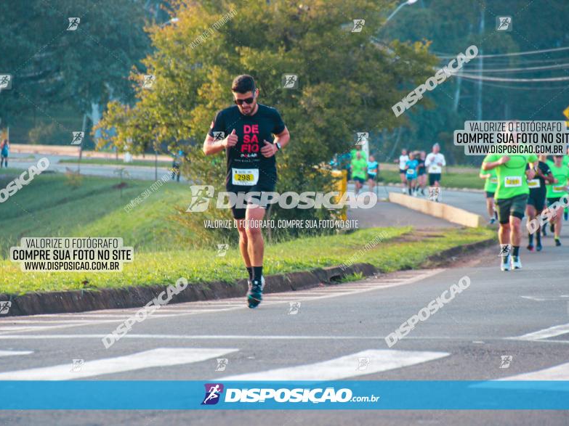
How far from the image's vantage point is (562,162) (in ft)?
79.5

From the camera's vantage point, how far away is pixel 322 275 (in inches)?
610

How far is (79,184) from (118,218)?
397 inches

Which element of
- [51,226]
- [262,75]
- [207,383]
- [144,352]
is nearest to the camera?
[207,383]

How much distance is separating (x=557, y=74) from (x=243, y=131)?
68167 mm

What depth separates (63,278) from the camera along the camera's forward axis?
42.2 feet

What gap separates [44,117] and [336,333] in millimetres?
73214

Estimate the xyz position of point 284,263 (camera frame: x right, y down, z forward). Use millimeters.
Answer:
(0, 729, 15492)

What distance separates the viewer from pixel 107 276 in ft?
43.4

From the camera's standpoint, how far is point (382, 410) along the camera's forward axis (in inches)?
241

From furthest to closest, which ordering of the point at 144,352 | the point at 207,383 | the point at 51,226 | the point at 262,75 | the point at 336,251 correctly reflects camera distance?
the point at 51,226 → the point at 262,75 → the point at 336,251 → the point at 144,352 → the point at 207,383

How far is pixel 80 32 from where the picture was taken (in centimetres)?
4942

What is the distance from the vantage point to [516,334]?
9217mm

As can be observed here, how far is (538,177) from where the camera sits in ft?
69.9

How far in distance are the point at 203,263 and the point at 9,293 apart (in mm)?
4220

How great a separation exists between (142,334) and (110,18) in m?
41.5

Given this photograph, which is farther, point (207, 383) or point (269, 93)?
point (269, 93)

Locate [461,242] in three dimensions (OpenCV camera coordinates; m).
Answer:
(3.53, 0.59, 21.53)

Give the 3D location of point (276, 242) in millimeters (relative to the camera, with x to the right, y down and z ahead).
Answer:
(-177, 645, 24001)

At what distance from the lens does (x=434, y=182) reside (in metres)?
39.7

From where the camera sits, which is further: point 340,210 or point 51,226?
point 51,226

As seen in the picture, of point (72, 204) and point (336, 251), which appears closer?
point (336, 251)

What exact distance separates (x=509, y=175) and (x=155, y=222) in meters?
19.7
